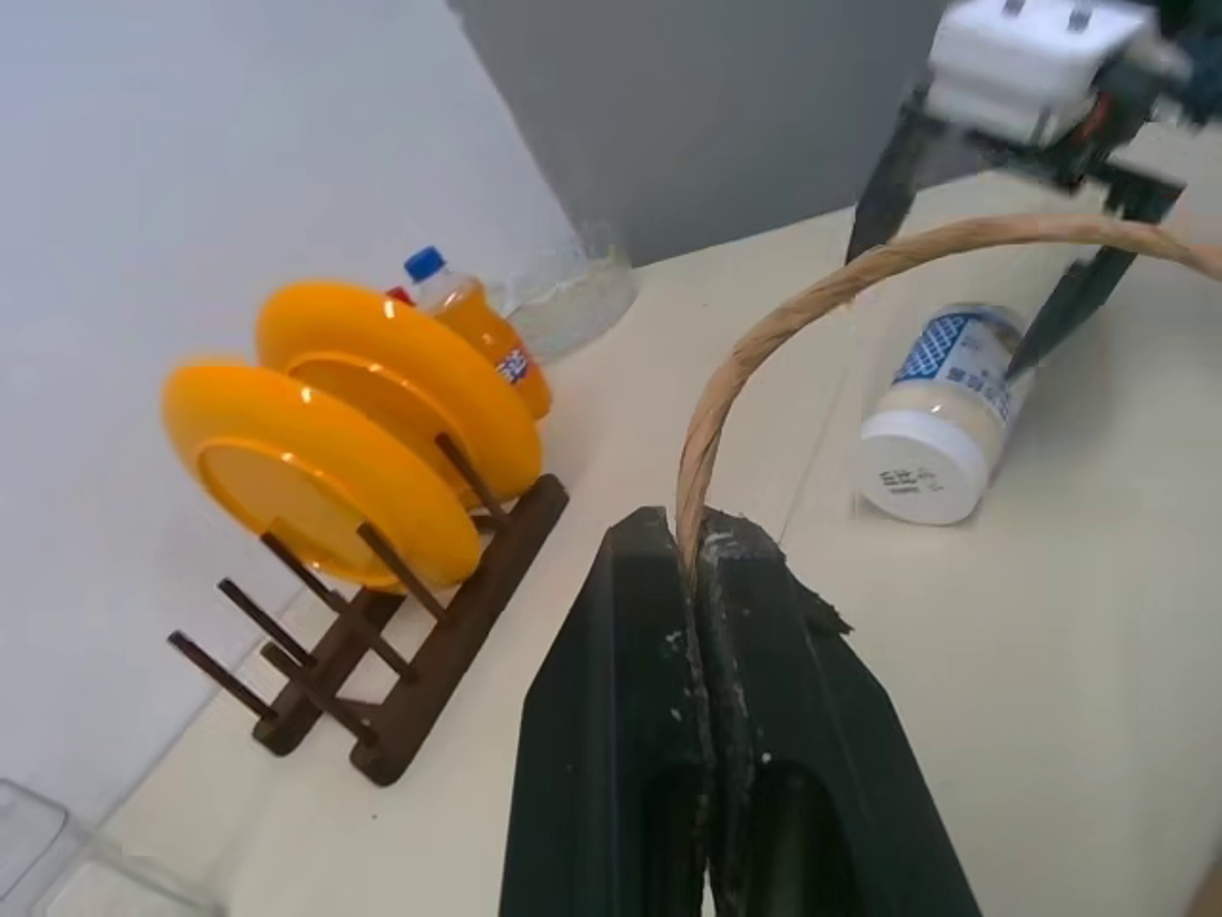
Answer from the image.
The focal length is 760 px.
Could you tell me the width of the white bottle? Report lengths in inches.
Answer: 2.0 inches
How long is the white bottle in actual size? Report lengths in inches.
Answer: 4.2 inches
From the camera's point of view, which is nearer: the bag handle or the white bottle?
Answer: The bag handle
